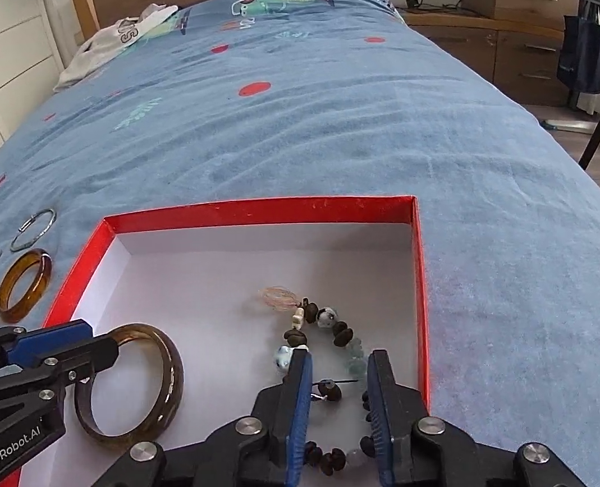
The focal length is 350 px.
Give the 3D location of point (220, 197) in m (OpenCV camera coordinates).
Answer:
(-0.061, -0.035, 0.258)

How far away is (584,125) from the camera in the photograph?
113.4cm

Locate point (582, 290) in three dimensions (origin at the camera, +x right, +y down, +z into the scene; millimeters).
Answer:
(155, 23, 142)

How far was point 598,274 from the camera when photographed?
147mm

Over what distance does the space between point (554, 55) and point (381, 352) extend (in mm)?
1795

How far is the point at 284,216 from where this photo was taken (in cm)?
18.3

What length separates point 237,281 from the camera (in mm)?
195

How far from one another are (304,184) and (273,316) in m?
0.108

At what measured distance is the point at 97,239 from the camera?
0.207m

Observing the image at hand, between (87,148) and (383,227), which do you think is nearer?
(383,227)

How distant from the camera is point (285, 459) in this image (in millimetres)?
67

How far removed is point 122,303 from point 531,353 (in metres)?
0.239

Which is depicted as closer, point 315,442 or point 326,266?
point 315,442

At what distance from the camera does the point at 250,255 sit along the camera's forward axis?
8.03 inches

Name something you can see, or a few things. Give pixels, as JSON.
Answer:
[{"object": "beaded bracelet", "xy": [331, 460]}]

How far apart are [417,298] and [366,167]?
13.8 cm

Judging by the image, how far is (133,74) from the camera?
2.438ft

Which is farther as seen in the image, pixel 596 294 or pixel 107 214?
pixel 107 214
